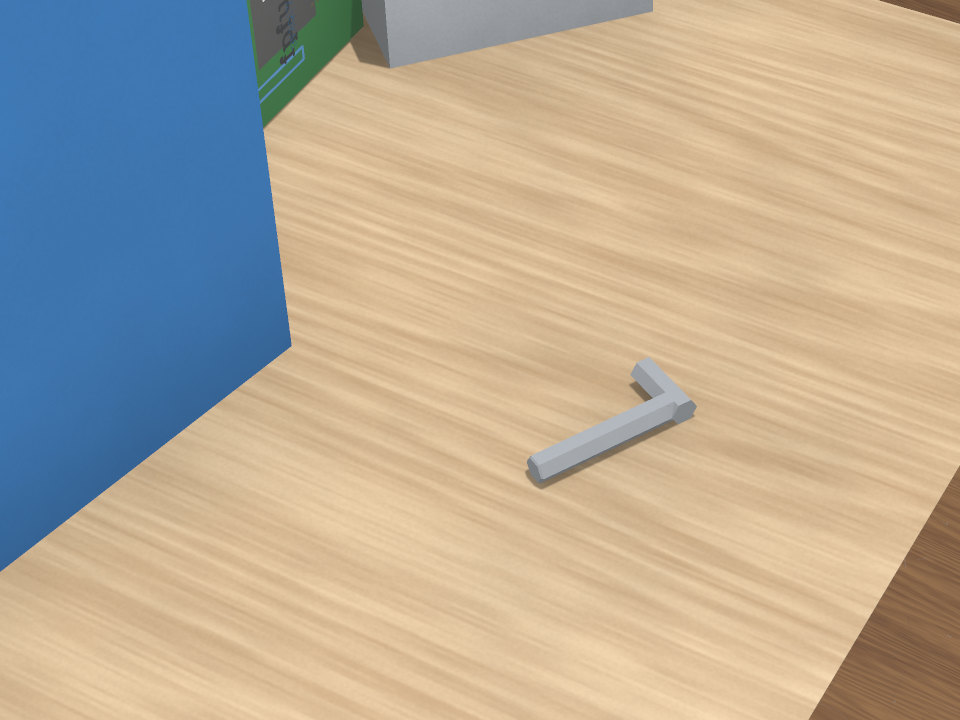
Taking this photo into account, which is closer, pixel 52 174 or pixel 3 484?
pixel 52 174

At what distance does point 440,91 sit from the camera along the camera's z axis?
1.759 ft

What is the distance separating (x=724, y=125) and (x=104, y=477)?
0.561 feet

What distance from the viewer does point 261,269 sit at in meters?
0.454

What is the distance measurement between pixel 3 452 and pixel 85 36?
8.2 cm

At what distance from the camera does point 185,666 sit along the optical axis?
0.414 meters

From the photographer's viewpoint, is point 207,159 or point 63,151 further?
point 207,159

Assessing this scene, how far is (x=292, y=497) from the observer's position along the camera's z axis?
443 mm

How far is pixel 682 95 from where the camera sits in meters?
0.532

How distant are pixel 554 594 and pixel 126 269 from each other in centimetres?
10.1

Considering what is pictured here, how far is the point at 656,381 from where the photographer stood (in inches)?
17.92

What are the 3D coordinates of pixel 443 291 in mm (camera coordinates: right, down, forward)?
(-8, -15, 485)

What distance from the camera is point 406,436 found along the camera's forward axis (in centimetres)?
45.4

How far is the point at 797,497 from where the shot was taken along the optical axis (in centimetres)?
43.8

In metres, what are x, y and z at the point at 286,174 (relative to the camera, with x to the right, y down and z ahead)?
(-0.044, -0.042, 0.516)

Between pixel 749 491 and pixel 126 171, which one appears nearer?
pixel 126 171

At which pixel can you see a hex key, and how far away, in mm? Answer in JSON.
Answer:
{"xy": [619, 425], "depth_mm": 447}

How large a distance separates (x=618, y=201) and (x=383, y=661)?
0.138 metres
